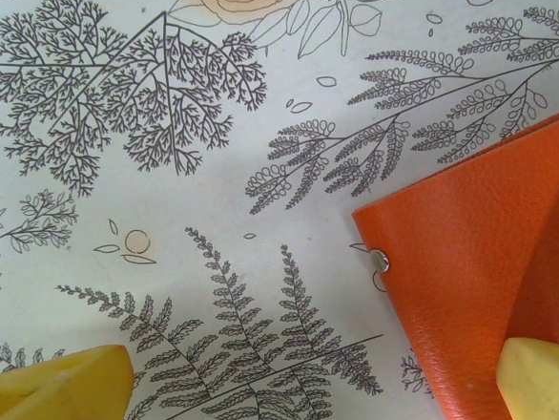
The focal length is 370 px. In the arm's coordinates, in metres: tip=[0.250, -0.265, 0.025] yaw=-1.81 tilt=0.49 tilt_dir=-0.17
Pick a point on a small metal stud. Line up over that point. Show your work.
Small metal stud: at (380, 261)
Spot straight below the gripper: (316, 345)
Gap right in the picture ≈ 0.018 m
Gap up in the picture ≈ 0.025 m
Picture right, in the arm's axes = (cos(yaw), sin(yaw)) = (cos(-1.81), sin(-1.81)) = (-0.237, -0.972)
Picture up, in the arm's axes = (-sin(yaw), cos(yaw)) = (0.972, -0.237)
Move = gap right × picture right + gap up × picture up = 0.018 × (-0.237, -0.972) + 0.025 × (0.972, -0.237) = (0.020, -0.023) m
New position = tip + move = (0.250, -0.265) + (0.020, -0.023) = (0.270, -0.288) m
Length of the move = √(0.020² + (-0.023)²) = 0.030 m
Lined up before moving (within 0.02 m)? 0.030 ≥ 0.02, so no
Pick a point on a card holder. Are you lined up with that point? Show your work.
Card holder: at (494, 242)
Spot straight below the gripper: (316, 345)
Gap right in the picture ≈ 0.045 m
Gap up in the picture ≈ 0.028 m
Picture right, in the arm's axes = (cos(yaw), sin(yaw)) = (cos(-1.81), sin(-1.81)) = (-0.237, -0.972)
Picture up, in the arm's axes = (-sin(yaw), cos(yaw)) = (0.972, -0.237)
Move = gap right × picture right + gap up × picture up = 0.045 × (-0.237, -0.972) + 0.028 × (0.972, -0.237) = (0.017, -0.050) m
New position = tip + move = (0.250, -0.265) + (0.017, -0.050) = (0.267, -0.315) m
Length of the move = √(0.017² + (-0.050)²) = 0.053 m
Lined up (within 0.02 m)? 0.053 ≥ 0.02, so no
